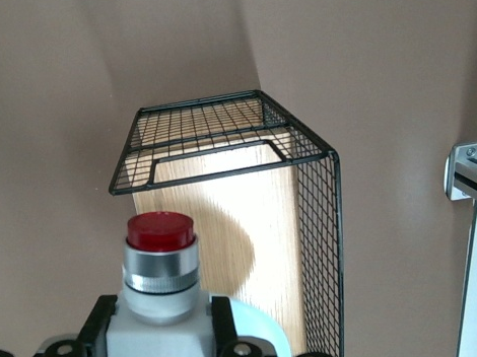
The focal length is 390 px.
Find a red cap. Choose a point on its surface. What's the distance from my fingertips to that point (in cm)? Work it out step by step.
Where the fingertips would meet: at (163, 332), depth ≈ 16.4 cm
Red cap: at (160, 230), depth ≈ 13.6 cm
Ahead = object depth − fingertip depth = 13.6 − 16.4 = -2.8 cm
Right of the fingertips ≈ 0.1 cm
Down from the fingertips ≈ -4.6 cm
Distance = √(ahead² + right² + down²) = √((-2.8)² + 0.1² + (-4.6)²) = 5.4 cm
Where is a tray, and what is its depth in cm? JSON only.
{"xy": [267, 211], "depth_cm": 37.6}
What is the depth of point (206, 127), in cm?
38.1
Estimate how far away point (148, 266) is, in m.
0.13
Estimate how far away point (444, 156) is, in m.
0.53
